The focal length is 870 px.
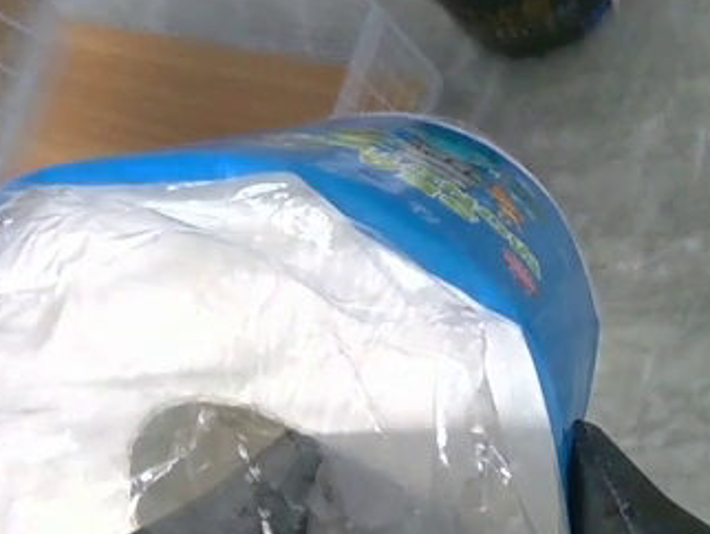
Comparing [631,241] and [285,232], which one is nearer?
[285,232]

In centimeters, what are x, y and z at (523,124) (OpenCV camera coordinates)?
(9.2, -7.7, 46.9)

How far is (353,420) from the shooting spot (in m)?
0.114

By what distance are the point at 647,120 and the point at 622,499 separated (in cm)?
37.3

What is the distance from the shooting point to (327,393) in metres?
0.115

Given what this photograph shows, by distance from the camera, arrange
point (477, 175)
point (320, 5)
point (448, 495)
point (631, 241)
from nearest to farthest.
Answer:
point (448, 495), point (477, 175), point (631, 241), point (320, 5)

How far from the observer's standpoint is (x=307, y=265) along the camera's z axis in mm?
116

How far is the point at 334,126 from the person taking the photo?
0.162m

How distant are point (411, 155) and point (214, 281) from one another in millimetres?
43

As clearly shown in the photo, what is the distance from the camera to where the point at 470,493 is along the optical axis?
0.110 metres

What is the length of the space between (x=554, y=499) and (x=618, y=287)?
13.04 inches

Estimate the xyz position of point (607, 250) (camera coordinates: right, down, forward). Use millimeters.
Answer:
(128, -9, 431)

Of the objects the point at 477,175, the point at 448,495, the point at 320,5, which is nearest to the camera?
the point at 448,495

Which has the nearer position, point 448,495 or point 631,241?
point 448,495

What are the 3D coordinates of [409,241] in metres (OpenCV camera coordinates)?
(0.007, -0.003, 0.115)

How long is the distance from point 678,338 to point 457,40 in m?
0.213

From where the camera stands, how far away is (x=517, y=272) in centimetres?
12.5

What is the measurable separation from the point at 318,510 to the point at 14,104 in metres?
0.208

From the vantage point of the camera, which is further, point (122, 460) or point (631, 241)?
point (631, 241)

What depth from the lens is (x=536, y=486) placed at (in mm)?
110

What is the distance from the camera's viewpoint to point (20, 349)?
0.124 m

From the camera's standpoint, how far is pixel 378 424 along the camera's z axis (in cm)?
11.3

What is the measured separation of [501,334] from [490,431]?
1.3 cm
